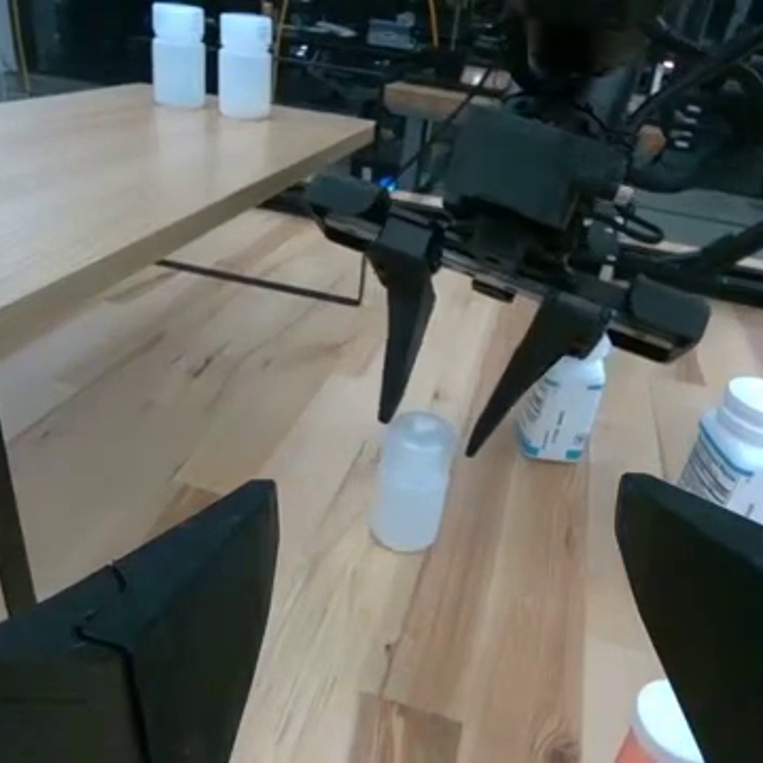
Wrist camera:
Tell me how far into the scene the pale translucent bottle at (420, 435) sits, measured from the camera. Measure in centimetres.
Approximately 30.8 cm.
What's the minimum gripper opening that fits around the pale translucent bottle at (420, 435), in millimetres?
Approximately 32 mm.
